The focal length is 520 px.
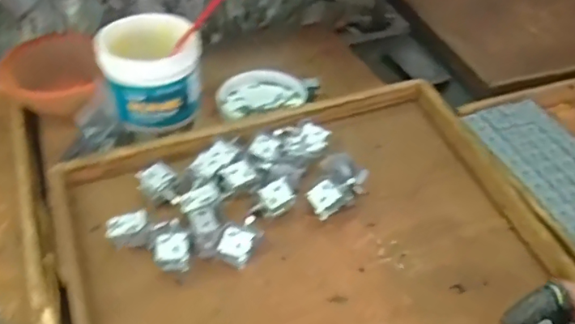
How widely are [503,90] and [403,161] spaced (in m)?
0.213

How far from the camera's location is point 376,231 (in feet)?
1.939

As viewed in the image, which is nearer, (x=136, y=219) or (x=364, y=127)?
(x=136, y=219)

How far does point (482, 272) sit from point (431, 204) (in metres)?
0.092

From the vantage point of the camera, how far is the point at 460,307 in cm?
54.7

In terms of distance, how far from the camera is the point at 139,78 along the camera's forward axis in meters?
0.627

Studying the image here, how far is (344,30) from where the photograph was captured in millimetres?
1103

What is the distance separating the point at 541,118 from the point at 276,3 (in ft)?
2.684

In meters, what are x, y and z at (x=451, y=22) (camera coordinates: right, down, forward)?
(0.337, -0.287, 1.071)

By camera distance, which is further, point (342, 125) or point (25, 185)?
point (342, 125)

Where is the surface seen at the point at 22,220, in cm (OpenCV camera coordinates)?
(-29.7, 6.6, 58.3)

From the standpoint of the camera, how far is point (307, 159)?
611mm

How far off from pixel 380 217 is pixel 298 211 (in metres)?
0.094

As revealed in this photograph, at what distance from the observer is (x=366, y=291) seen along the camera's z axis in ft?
1.786

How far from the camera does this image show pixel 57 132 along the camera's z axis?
669 mm

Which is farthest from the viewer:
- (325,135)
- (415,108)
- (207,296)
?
(415,108)

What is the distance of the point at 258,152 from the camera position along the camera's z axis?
622mm

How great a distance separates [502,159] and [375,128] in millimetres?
172

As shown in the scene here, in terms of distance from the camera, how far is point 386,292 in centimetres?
54.5

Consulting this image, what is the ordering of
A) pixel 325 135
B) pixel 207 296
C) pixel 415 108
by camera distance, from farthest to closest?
pixel 415 108 → pixel 325 135 → pixel 207 296

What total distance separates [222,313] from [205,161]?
175 mm

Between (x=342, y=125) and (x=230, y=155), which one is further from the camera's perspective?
(x=342, y=125)

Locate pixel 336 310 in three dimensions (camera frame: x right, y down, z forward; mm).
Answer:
(50, 151, 531)
